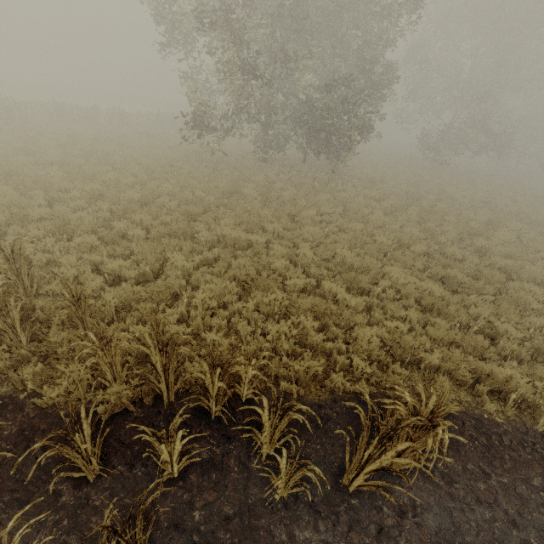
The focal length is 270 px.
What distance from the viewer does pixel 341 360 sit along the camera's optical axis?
17.7 feet

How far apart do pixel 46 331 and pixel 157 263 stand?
2823mm

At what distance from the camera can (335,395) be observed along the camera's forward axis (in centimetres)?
499

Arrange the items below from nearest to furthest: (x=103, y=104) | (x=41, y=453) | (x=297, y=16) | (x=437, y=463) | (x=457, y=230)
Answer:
(x=41, y=453), (x=437, y=463), (x=457, y=230), (x=297, y=16), (x=103, y=104)

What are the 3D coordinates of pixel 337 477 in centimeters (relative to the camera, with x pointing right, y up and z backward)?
(95, -295, -391)

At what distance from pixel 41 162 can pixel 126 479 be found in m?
15.5

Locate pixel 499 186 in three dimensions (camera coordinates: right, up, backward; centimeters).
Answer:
(1998, 751, -2391)

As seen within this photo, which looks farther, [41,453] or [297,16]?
[297,16]

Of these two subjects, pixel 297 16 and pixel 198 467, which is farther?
pixel 297 16

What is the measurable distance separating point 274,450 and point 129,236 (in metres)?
7.17

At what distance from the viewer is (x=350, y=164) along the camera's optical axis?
81.8 feet

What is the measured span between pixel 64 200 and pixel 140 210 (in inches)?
130

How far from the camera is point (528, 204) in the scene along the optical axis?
19.0 metres

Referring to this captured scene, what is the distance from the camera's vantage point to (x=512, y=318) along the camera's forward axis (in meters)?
6.71

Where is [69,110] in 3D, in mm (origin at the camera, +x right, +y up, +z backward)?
(-18097, 14379, -24281)

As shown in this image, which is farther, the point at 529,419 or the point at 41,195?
the point at 41,195

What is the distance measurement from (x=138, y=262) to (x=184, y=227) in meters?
1.99

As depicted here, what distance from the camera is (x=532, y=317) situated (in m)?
7.33

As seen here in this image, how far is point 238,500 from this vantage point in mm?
3547

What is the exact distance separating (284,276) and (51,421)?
567cm

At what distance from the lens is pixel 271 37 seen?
13.0 meters

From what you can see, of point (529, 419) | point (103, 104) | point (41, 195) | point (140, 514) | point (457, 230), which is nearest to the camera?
point (140, 514)
